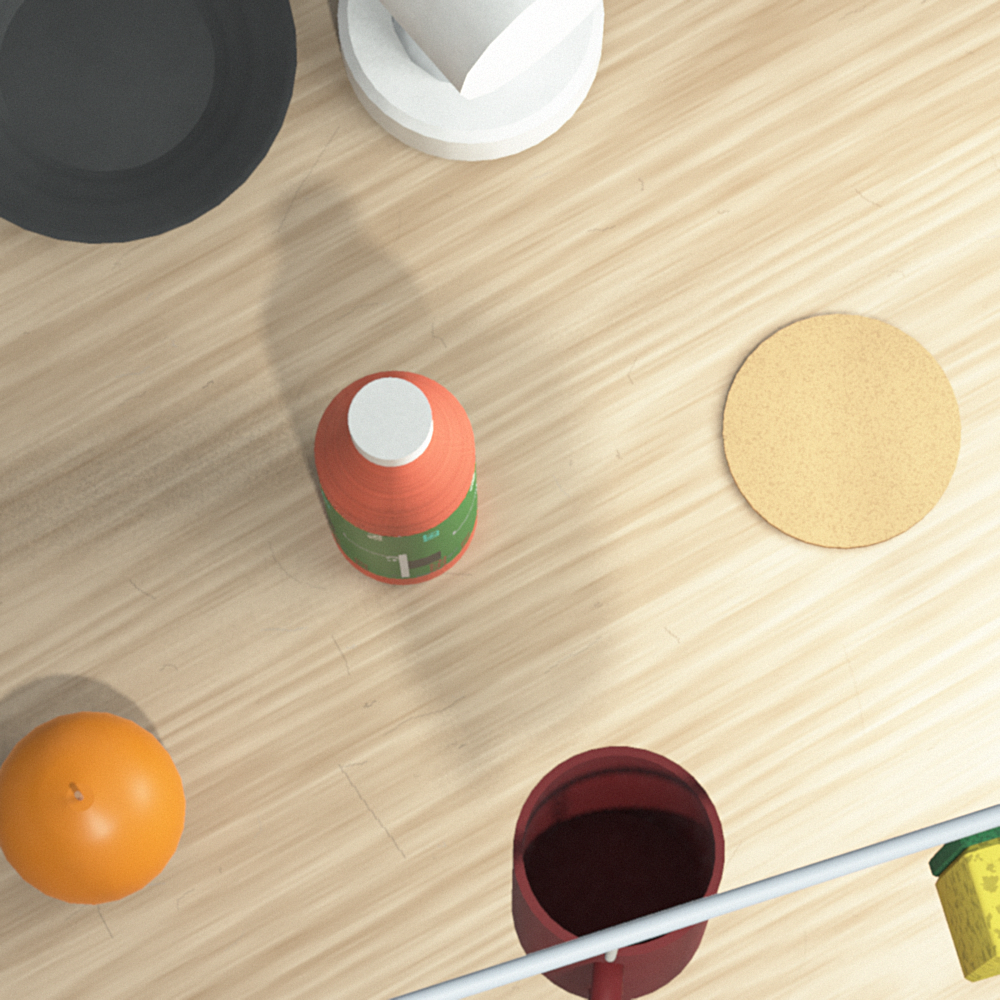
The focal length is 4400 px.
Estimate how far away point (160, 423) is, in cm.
176.1
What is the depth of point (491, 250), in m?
1.77
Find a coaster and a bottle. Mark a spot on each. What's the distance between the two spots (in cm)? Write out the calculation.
Coaster: at (841, 431), depth ≈ 175.6 cm
Bottle: at (398, 476), depth ≈ 159.6 cm
Offset across the image ≈ 17.4 cm
Depth offset = 175.6 - 159.6 = 16.0 cm
Straight-line distance = sqrt(offset across the image^2 + depth offset^2) = sqrt(17.4^2 + 16.0^2) = 23.6 cm
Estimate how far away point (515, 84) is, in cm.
175.0
